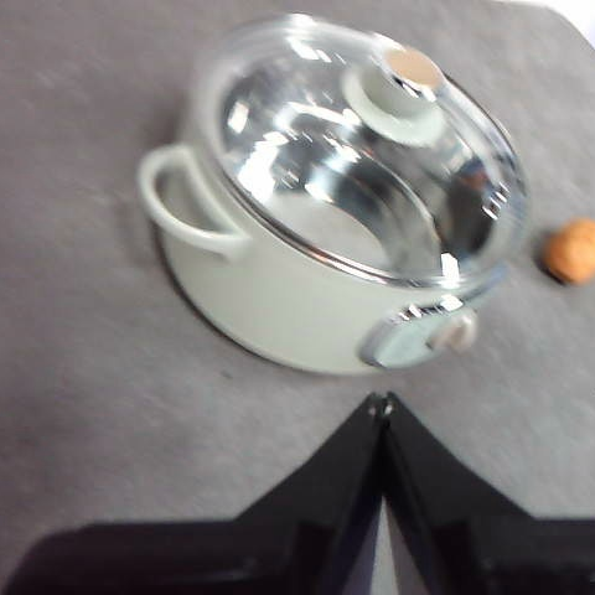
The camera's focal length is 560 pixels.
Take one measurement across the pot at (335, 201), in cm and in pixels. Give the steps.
Physical size ≈ 21.4 cm
Edges: (260, 353), (401, 46)
Size in pixels = √((401 - 260)² + (353 - 46)²) = 338 px
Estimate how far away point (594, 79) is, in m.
0.948
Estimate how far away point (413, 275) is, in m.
0.329
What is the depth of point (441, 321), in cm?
35.9
